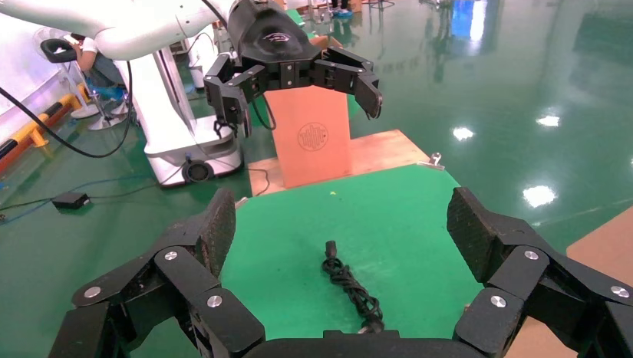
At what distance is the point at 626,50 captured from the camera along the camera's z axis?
1432mm

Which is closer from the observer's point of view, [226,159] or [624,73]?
[226,159]

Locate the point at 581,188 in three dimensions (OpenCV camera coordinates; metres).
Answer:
(0.631, 0.022, 0.779)

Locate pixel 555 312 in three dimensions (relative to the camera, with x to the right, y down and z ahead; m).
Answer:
(0.069, 0.038, 0.093)

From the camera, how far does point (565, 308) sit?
91 millimetres

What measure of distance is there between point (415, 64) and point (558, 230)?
1039 millimetres

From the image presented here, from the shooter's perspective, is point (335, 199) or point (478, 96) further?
point (478, 96)

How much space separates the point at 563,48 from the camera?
59.73 inches

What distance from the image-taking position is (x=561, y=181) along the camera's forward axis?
2.634ft

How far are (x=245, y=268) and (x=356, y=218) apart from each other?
0.864 ft

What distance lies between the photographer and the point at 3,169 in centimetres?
111.8

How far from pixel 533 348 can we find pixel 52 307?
0.83 m

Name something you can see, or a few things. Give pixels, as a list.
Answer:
- data cable (350,286)

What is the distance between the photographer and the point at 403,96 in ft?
4.12

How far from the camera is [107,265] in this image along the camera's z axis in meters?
0.71

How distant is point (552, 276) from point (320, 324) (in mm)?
497

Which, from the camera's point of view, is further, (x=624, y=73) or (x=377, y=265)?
(x=624, y=73)

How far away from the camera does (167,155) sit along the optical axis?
90.4cm
